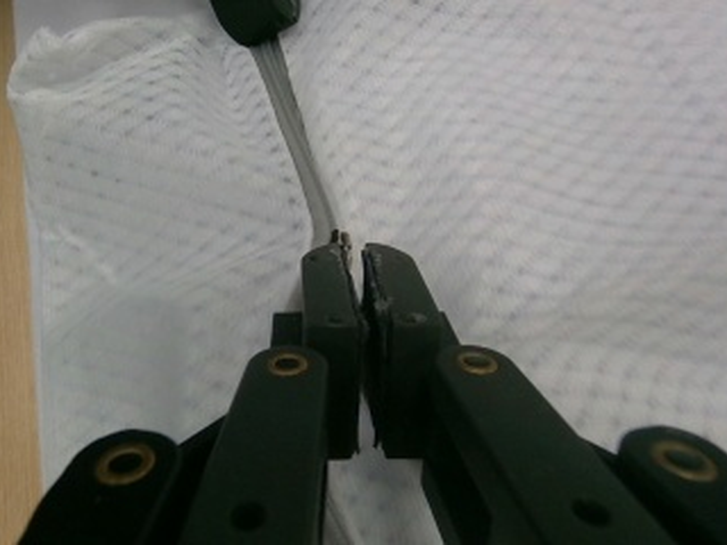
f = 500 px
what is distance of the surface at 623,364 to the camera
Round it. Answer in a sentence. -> Its depth is about 5 inches.
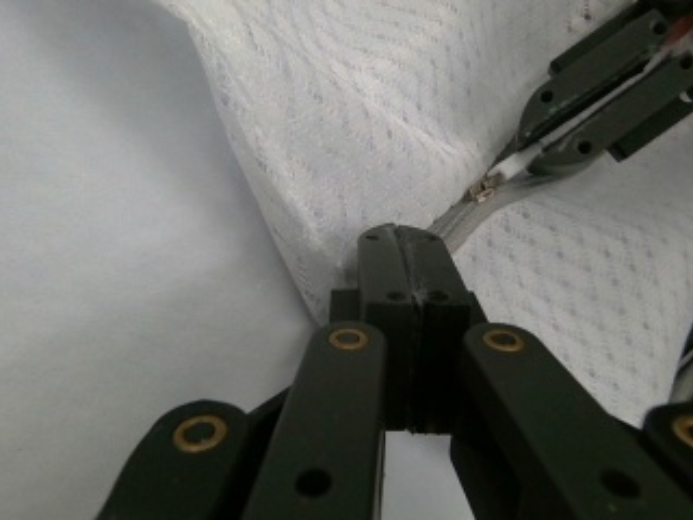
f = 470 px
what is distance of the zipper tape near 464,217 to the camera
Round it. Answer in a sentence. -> Its depth is about 5 inches.
